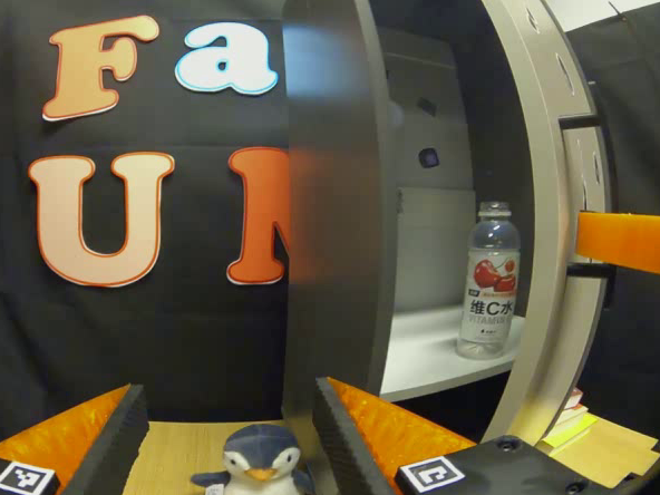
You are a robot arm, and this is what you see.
The bottle at <491, 280> appears at a camera distance of 38.0 cm.
Going straight from the bottle at <491, 280> to the toy penguin at <253, 493> covers 42.6 cm.
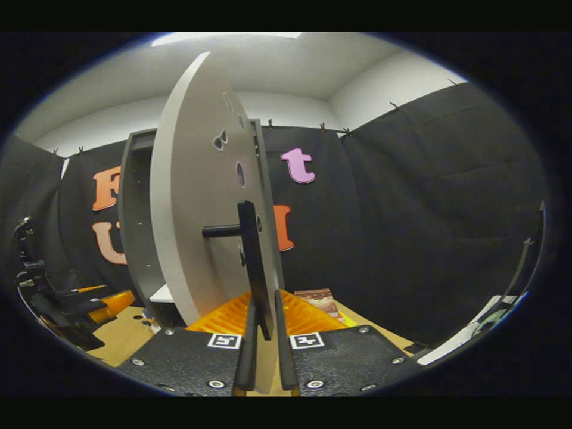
The spot at <313, 133> appears at a camera distance of 118.3 cm.
Going straight from the spot at <321, 155> to the spot at <307, 248> covers 65.9 cm.
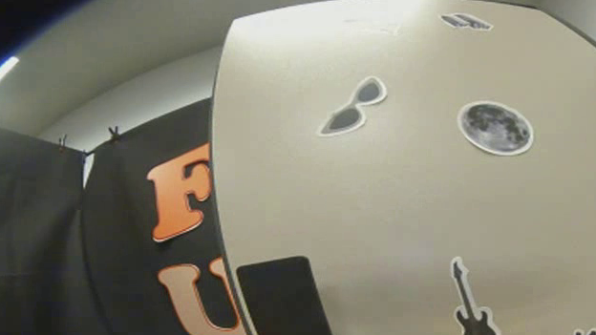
The beige sticker-covered cabinet door at <468, 214> appears at a camera distance of 14.3 cm.
Going straight from the spot at <581, 116> to the beige sticker-covered cabinet door at <468, 214> covers 14.4 cm.
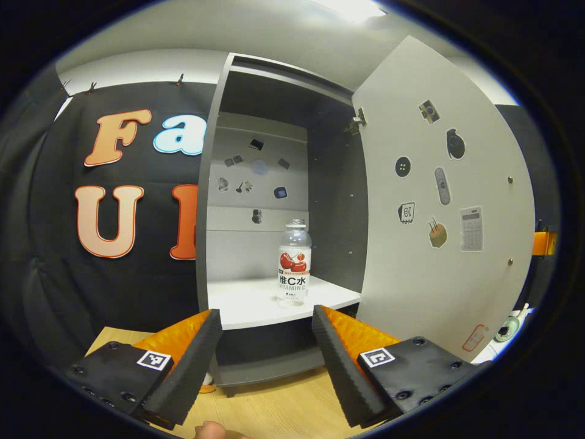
The cabinet at <216, 183> appears at a camera distance of 53.9 cm.
Going straight from the cabinet at <216, 183> to the spot at <340, 100> covers 46.0 cm.
